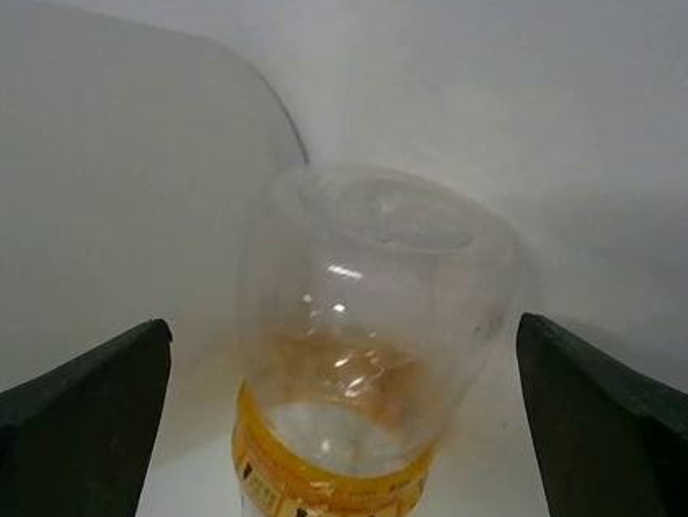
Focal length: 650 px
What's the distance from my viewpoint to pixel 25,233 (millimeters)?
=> Approximately 145 mm.
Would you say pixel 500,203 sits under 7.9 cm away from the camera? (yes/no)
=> No.
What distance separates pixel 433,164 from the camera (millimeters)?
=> Approximately 185 mm.
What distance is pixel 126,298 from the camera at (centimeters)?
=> Approximately 16.6 cm.
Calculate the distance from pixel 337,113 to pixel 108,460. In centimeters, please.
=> Approximately 12.8 cm.
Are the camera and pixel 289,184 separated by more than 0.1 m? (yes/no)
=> Yes.
